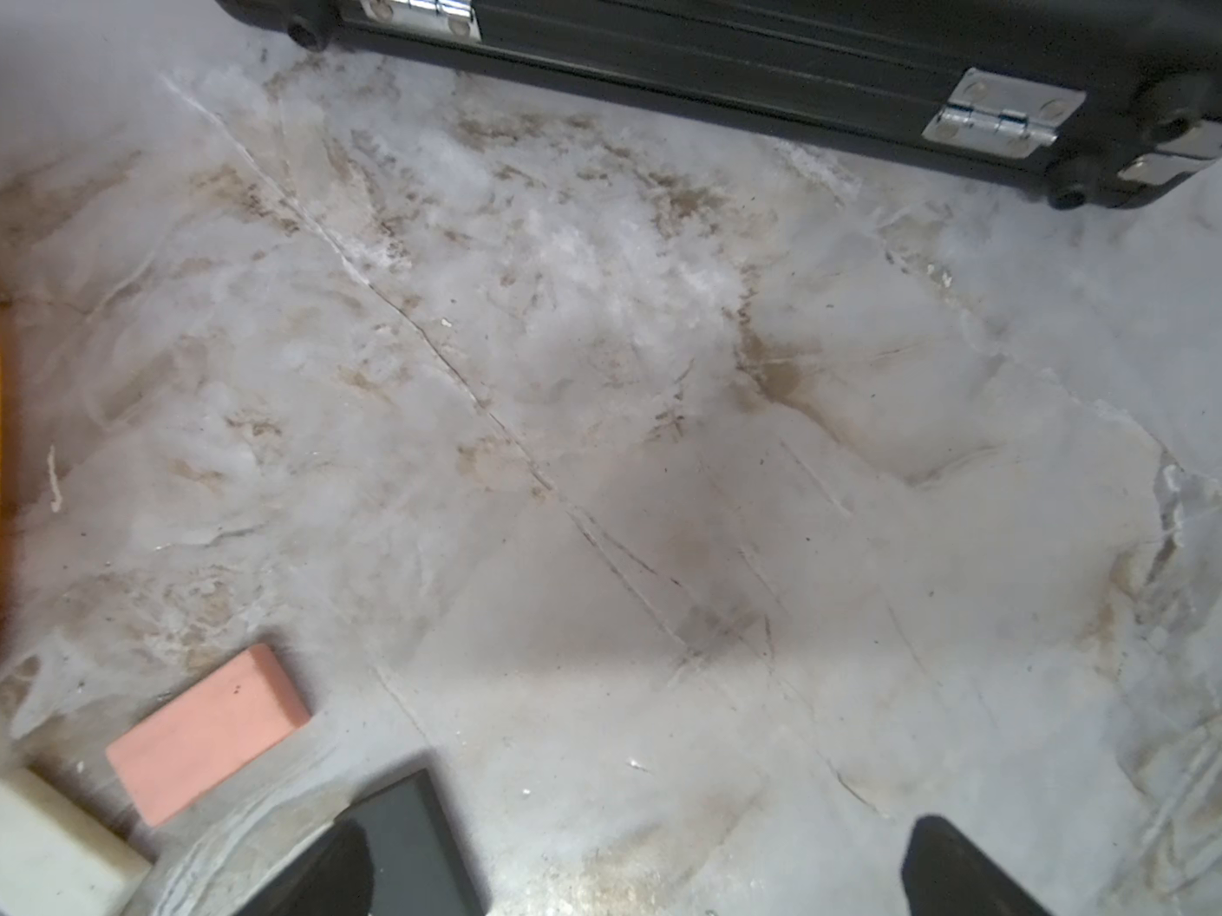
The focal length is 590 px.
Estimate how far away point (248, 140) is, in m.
0.179
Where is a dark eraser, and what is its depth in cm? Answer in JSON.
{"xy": [425, 905], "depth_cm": 15.8}
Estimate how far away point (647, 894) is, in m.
0.172
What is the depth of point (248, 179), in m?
0.178
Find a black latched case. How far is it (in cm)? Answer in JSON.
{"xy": [1073, 99], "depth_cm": 15.1}
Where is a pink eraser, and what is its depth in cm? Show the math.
Pixel: (194, 742)
Opposite edges: (179, 695), (233, 772)
Size in the image = √((233 - 179)² + (772 - 695)²) = 94 px
Real size ≈ 2.4 cm
Distance = focal length · real size / size in the image = 590 · 2.4 / 94 = 15.1 cm
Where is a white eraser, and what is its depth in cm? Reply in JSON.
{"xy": [32, 854], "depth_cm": 15.3}
